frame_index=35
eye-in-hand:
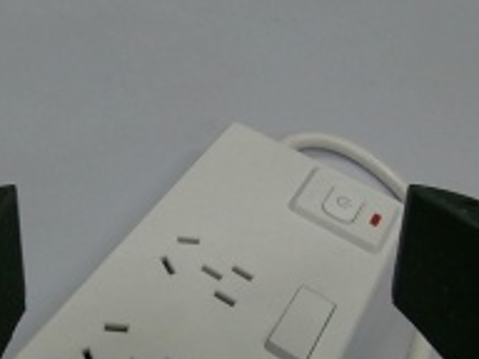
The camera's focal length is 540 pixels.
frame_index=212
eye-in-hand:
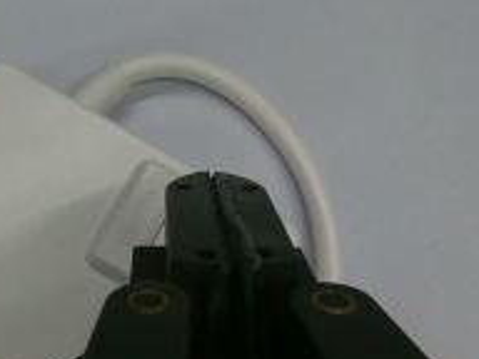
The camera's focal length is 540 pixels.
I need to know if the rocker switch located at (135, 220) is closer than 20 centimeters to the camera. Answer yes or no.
Yes.
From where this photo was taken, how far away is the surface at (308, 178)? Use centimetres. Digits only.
16
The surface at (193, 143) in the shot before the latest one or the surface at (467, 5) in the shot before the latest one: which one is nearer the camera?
surface at (193, 143) in the shot before the latest one
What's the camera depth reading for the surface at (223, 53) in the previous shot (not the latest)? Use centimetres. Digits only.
33
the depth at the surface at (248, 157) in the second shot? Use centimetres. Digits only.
16
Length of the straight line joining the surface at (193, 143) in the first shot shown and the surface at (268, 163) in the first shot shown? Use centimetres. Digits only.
5
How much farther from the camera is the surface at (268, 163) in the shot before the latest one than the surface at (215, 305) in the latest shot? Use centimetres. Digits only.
16
